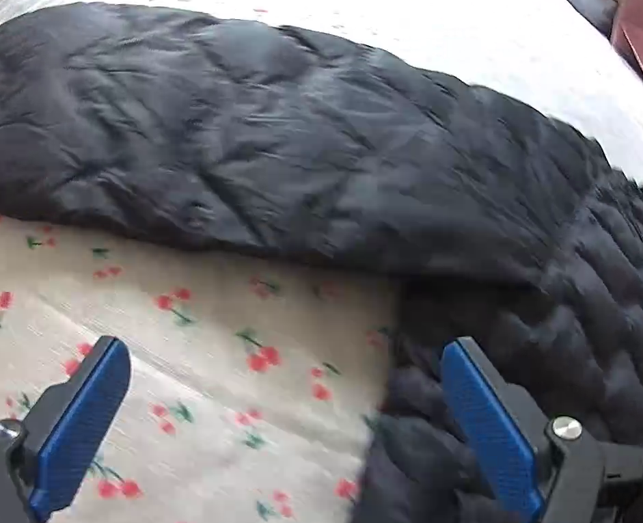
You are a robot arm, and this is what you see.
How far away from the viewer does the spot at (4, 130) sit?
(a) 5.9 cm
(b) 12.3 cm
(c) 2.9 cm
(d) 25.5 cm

(b)

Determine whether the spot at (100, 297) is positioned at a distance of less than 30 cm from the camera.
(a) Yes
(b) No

(a)

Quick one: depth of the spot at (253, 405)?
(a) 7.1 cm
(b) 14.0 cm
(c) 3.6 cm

(b)

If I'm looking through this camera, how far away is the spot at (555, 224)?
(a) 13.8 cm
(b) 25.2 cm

(b)

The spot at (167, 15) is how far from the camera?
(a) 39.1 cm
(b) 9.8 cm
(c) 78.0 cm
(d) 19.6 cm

(d)

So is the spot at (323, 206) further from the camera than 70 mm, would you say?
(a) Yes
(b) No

(a)

